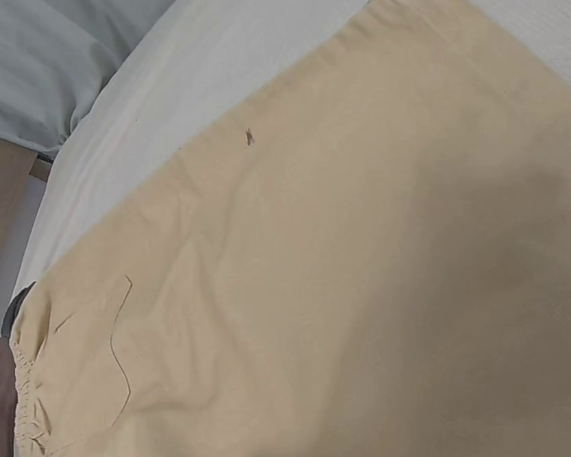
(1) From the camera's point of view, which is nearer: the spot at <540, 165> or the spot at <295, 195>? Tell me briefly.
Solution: The spot at <540, 165> is in front.
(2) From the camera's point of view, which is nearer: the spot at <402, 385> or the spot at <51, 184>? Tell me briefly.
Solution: The spot at <402, 385> is in front.
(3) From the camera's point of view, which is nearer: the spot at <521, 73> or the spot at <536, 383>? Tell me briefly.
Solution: The spot at <536, 383> is in front.
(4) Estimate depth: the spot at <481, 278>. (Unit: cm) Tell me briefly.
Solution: Its depth is about 10.5 cm.
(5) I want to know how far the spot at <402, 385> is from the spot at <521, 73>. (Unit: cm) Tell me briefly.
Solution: They're about 12.8 cm apart.
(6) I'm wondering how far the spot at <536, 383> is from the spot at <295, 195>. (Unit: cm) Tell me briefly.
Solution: About 13.3 cm.
